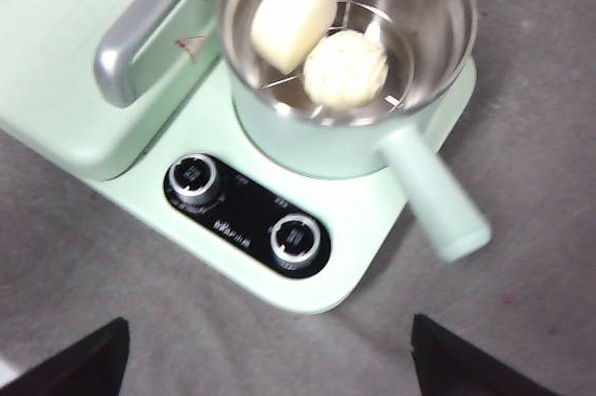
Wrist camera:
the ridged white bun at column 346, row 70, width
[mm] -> The ridged white bun at column 346, row 70 is approximately 52 mm in width.
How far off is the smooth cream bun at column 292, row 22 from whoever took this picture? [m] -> From the viewpoint of this photo, the smooth cream bun at column 292, row 22 is 0.299 m away.
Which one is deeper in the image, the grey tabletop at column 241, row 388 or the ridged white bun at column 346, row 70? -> Depth comparison of the ridged white bun at column 346, row 70 and the grey tabletop at column 241, row 388: the farther is the grey tabletop.
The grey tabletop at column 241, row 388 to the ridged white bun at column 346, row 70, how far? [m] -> A straight line from the grey tabletop at column 241, row 388 to the ridged white bun at column 346, row 70 would be 0.237 m long.
